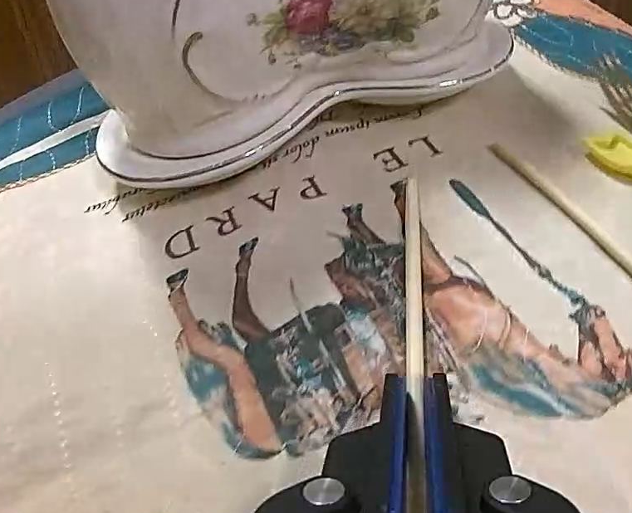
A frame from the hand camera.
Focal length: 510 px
Question: Compute the depth of the printed cloth at (83, 389) in camera coordinates. Answer in centimetres. Digits only.
Answer: 14.6

Question: What's the as-the-crow-flies distance from the spot at pixel (500, 335) to the white floral ceramic utensil holder at (267, 0) in centimetres? Digits only.
Answer: 12.2

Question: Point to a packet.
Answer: no packet in view

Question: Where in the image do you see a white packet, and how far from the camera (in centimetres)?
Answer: can't see any white packet

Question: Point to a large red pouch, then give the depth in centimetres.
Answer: large red pouch not found

Question: What is the distance between the camera and the wooden chopstick at (413, 272) in centimetres? Digits only.
Answer: 15.4

